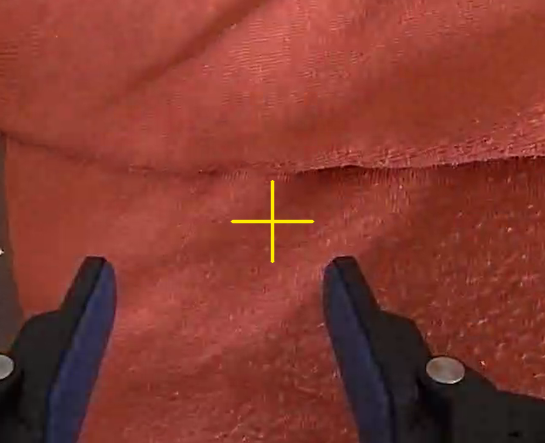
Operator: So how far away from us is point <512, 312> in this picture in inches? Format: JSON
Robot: {"value_in": 5.0}
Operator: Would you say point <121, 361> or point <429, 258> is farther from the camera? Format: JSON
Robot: {"value": "point <121, 361>"}
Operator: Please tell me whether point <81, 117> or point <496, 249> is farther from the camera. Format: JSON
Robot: {"value": "point <81, 117>"}
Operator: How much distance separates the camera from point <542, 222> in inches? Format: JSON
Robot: {"value_in": 5.1}
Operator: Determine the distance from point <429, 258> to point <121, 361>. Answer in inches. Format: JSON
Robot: {"value_in": 4.6}
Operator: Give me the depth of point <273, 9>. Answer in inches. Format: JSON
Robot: {"value_in": 8.0}
